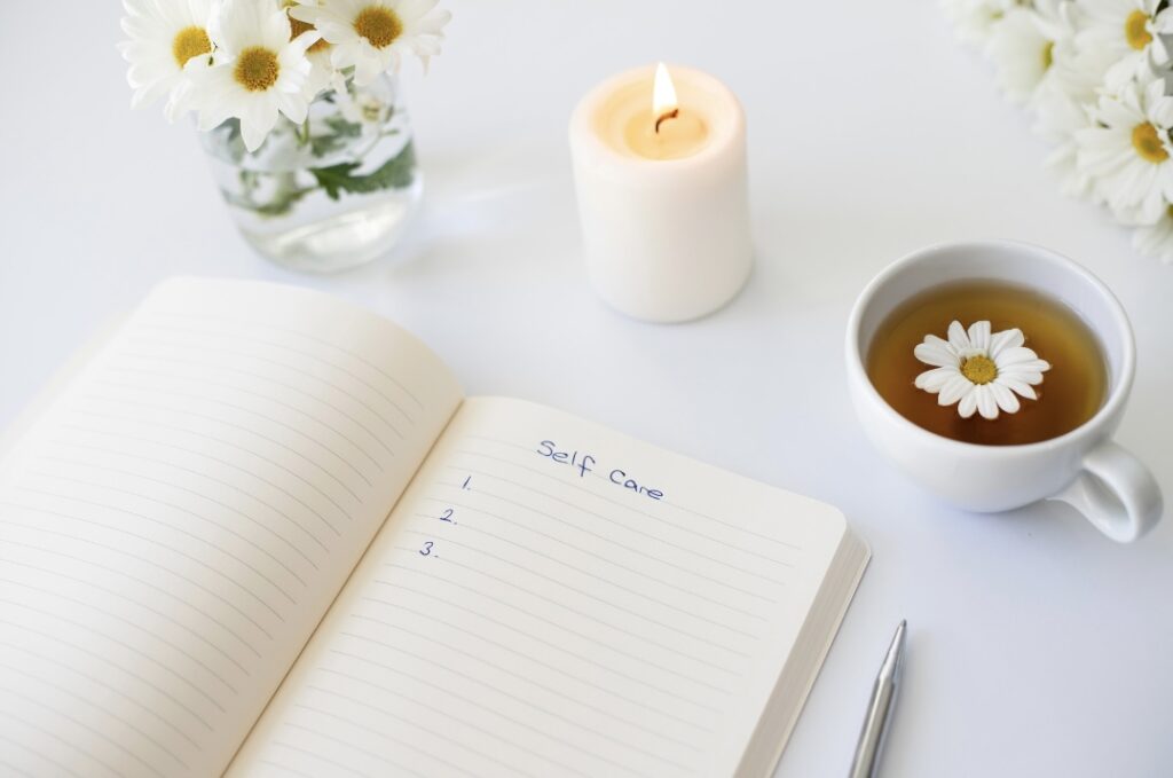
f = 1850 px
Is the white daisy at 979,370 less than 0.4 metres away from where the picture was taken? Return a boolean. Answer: False
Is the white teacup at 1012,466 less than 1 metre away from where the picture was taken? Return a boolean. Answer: True
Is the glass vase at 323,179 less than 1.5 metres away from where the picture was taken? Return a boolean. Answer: True
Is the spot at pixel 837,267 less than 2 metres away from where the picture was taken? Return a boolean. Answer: True
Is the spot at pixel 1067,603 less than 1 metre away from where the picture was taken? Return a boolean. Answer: True
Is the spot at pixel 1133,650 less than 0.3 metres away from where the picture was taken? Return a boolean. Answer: False
